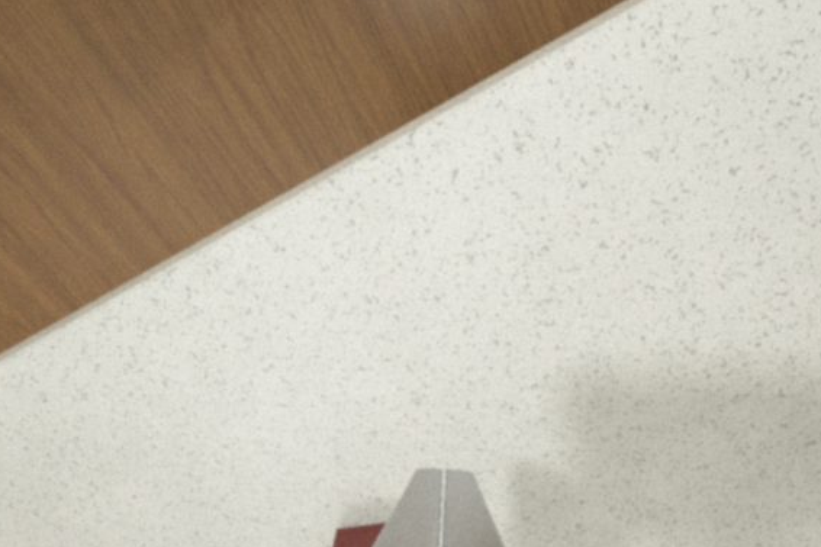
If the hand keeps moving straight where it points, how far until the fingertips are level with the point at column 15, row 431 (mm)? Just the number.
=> 124
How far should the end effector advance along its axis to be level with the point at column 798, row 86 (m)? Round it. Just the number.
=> 0.13
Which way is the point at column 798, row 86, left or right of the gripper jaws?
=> right
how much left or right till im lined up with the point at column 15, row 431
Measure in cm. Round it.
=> 23 to the left
